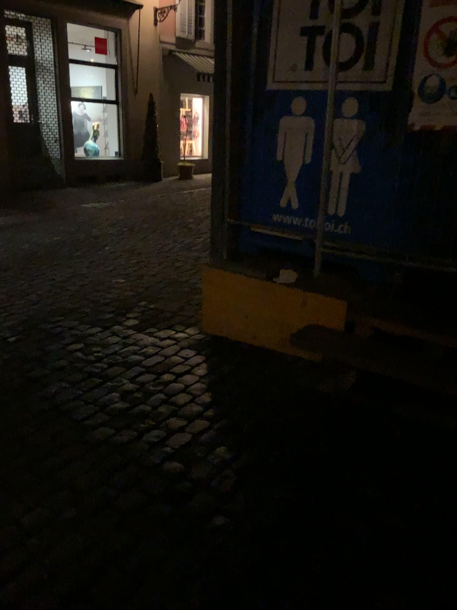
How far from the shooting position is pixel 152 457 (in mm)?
2262

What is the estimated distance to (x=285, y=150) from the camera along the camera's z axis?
9.88 ft

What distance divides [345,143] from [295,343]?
44.9 inches

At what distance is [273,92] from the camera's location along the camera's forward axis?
2.98 metres

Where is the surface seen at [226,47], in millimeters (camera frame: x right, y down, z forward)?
(-9, -1555, 3131)

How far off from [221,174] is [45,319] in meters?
1.81

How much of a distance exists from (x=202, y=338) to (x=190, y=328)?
21 centimetres

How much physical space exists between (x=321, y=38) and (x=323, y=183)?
2.52 ft

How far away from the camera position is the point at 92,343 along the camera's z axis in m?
3.52

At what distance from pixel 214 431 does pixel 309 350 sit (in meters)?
0.70

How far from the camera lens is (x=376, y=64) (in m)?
2.58

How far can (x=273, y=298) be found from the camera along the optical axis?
315 cm

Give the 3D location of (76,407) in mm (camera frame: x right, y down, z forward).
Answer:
(-819, 590, 2727)

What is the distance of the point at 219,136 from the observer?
3.42 meters

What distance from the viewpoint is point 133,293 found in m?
4.50

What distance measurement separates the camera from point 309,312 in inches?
118

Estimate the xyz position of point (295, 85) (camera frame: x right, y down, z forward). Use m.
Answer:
(0.39, -1.21, 2.88)
